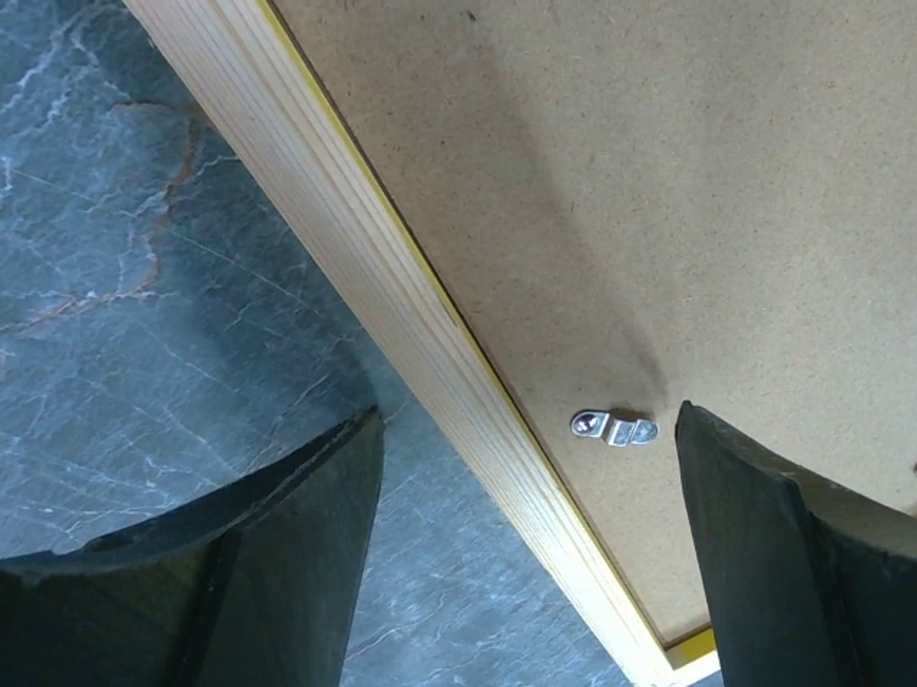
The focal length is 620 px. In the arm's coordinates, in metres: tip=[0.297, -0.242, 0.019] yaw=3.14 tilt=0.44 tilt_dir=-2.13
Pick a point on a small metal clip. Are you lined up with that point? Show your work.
Small metal clip: at (593, 422)
Spot straight below the gripper: (530, 422)
Gap right in the picture ≈ 0.017 m
Gap up in the picture ≈ -0.004 m
Picture right, in the arm's axes = (cos(yaw), sin(yaw)) = (cos(3.14), sin(3.14)) = (-1.000, 0.002)
Picture up, in the arm's axes = (-sin(yaw), cos(yaw)) = (-0.002, -1.000)
Move = gap right × picture right + gap up × picture up = 0.017 × (-1.000, 0.002) + (-0.004) × (-0.002, -1.000) = (-0.017, 0.004) m
New position = tip + move = (0.297, -0.242) + (-0.017, 0.004) = (0.280, -0.238) m
Length of the move = √((-0.017)² + 0.004²) = 0.017 m
Lined up (within 0.02 m)? 0.017 < 0.02, so yes
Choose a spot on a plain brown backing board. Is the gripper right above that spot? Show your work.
Plain brown backing board: at (767, 208)
Spot straight below the gripper: (530, 422)
Gap right in the picture ≈ 0.053 m
Gap up in the picture ≈ 0.049 m
Picture right, in the arm's axes = (cos(yaw), sin(yaw)) = (cos(3.14), sin(3.14)) = (-1.000, 0.002)
Picture up, in the arm's axes = (-sin(yaw), cos(yaw)) = (-0.002, -1.000)
Move = gap right × picture right + gap up × picture up = 0.053 × (-1.000, 0.002) + 0.049 × (-0.002, -1.000) = (-0.053, -0.049) m
New position = tip + move = (0.297, -0.242) + (-0.053, -0.049) = (0.244, -0.291) m
Length of the move = √((-0.053)² + (-0.049)²) = 0.072 m
Lined up (within 0.02 m)? 0.072 ≥ 0.02, so no
